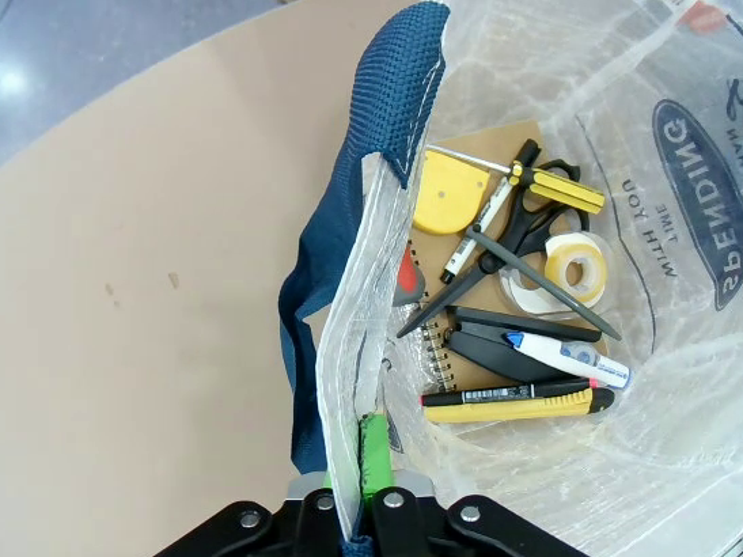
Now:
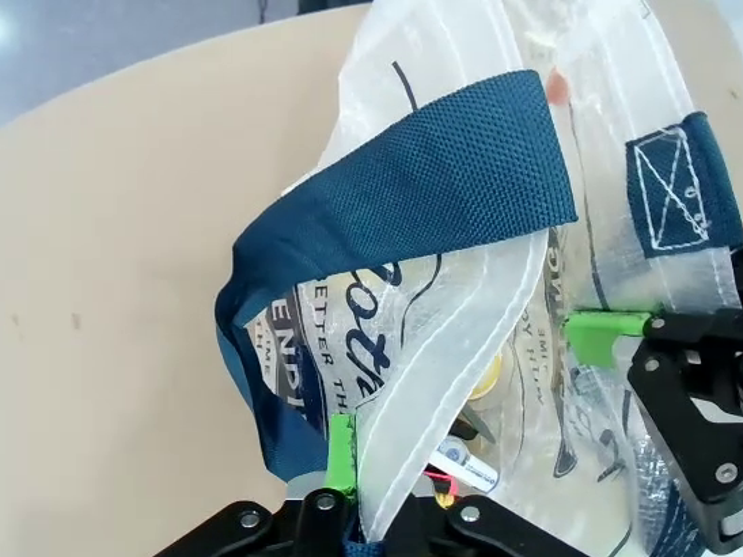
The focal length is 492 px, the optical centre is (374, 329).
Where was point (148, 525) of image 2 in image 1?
[265, 477]
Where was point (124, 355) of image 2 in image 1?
[229, 304]
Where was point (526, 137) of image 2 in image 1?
moved
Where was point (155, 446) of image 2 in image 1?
[268, 392]
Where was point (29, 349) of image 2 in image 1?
[128, 314]
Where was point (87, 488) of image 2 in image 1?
[198, 448]
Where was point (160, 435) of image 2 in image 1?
[273, 380]
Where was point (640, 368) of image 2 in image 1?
moved
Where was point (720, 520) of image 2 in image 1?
on the gripper
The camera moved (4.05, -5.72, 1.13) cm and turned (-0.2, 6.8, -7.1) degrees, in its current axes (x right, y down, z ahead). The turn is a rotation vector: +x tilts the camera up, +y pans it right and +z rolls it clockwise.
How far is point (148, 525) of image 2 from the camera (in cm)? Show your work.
Match in image 1: (265, 477)
Lens distortion: too large to triangulate
Depth by eye ~ 35.6 cm
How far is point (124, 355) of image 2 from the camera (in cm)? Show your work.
Match in image 1: (229, 304)
Lens distortion: too large to triangulate
Depth by eye ~ 34.8 cm
